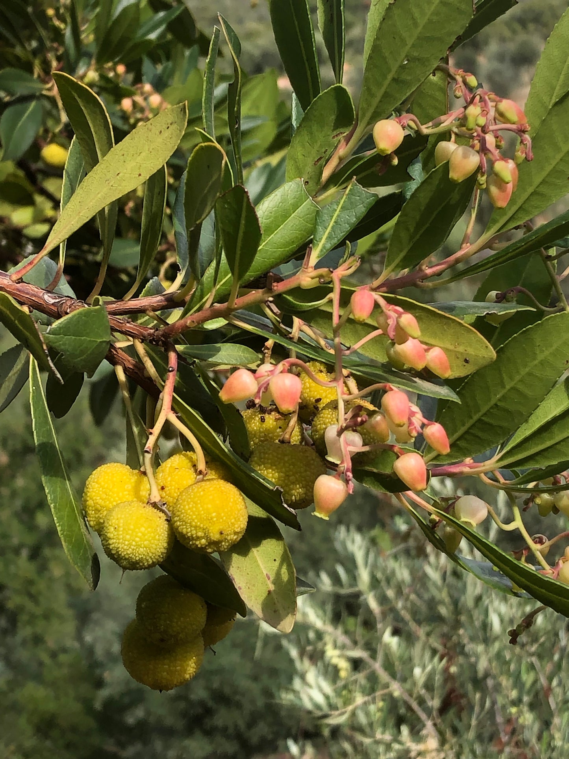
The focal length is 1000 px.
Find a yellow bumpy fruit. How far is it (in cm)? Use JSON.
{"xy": [159, 659], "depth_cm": 24.2}
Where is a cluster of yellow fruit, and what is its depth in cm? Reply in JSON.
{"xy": [171, 634], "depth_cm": 23.5}
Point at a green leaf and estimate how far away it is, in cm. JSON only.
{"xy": [59, 487], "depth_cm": 23.0}
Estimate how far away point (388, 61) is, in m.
0.223
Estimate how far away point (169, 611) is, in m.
0.235
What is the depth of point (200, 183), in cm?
20.9
